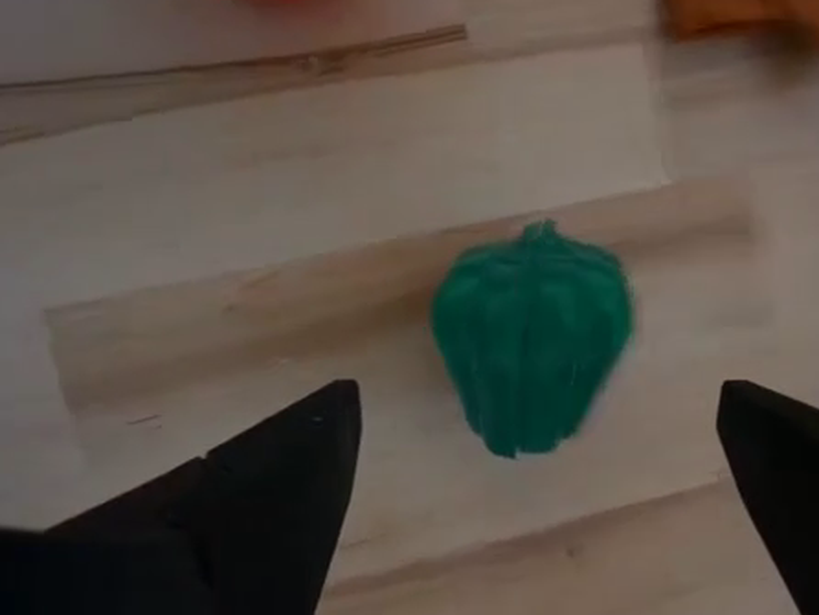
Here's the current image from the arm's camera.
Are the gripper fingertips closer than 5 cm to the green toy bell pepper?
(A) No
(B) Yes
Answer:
(B) Yes
